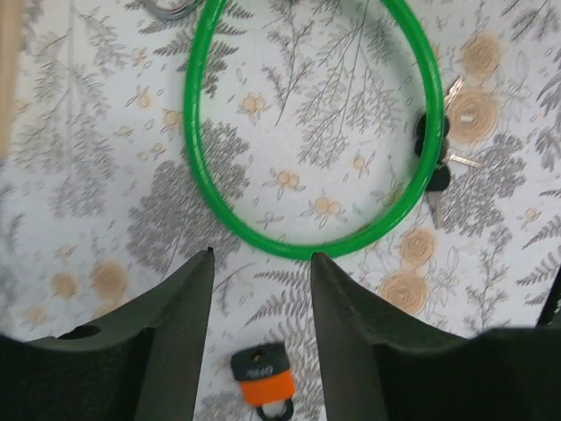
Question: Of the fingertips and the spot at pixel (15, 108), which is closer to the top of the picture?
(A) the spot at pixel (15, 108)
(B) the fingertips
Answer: (A) the spot at pixel (15, 108)

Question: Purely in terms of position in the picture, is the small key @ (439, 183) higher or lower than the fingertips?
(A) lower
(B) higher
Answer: (B) higher

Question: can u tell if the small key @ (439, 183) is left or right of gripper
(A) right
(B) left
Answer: (A) right

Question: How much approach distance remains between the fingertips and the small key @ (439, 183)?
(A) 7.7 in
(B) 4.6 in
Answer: (B) 4.6 in

